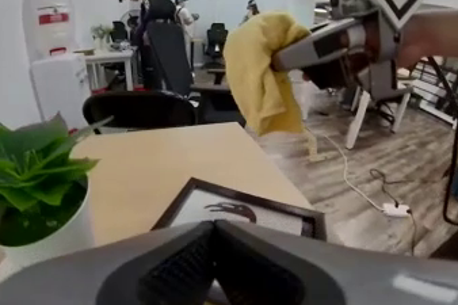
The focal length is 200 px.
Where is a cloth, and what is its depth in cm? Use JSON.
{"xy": [262, 72], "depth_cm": 21.5}
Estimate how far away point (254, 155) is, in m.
0.389
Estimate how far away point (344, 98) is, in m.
2.620
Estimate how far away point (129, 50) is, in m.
2.002
